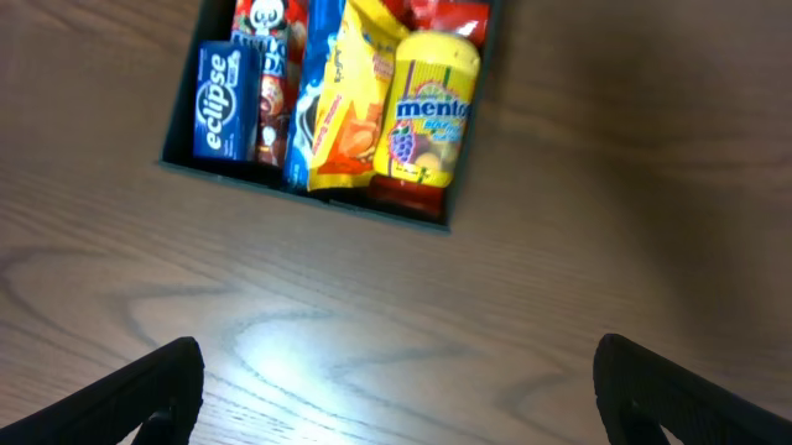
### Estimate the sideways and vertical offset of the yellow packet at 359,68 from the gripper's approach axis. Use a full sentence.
To center the yellow packet at 359,68 on the tool axis, the gripper moves 0.021 metres to the left and 0.054 metres up.

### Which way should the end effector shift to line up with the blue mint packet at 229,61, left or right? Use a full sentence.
To center on the blue mint packet at 229,61, the arm must translate left.

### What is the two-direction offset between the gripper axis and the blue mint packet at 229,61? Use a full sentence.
To line the gripper up with the blue mint packet at 229,61 in its own frame, it should move 0.109 metres to the left and 0.058 metres up.

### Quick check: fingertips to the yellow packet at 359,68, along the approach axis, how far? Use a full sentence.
Along where the gripper points, the separation between its tips and the yellow packet at 359,68 is 0.189 metres.

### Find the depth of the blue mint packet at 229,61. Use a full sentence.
From the viewpoint of this photo, the blue mint packet at 229,61 is 0.263 metres away.

